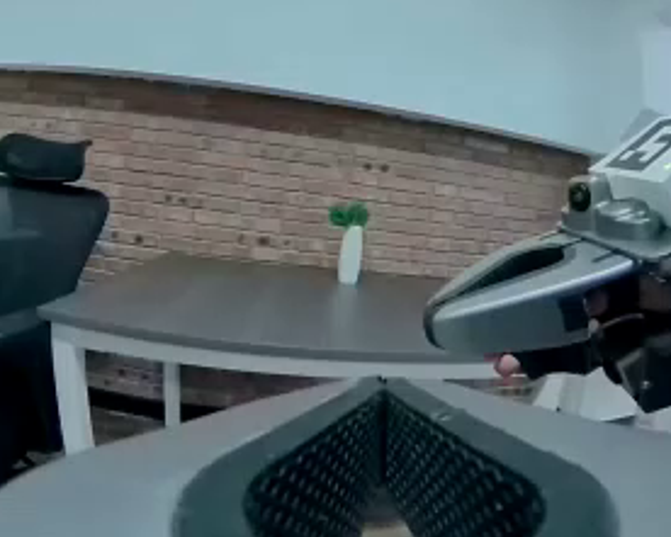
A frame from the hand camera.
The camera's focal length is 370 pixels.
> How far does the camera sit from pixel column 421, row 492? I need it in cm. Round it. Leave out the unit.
9
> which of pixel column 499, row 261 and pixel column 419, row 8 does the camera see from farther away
pixel column 419, row 8
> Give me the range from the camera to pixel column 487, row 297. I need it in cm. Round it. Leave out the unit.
17
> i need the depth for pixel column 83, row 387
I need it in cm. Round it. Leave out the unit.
78
